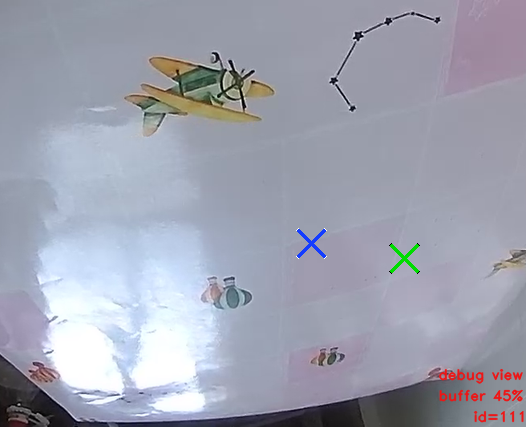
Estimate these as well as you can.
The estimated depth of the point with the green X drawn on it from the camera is 41.2 cm.
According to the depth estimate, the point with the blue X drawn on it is 36.0 cm from the camera.
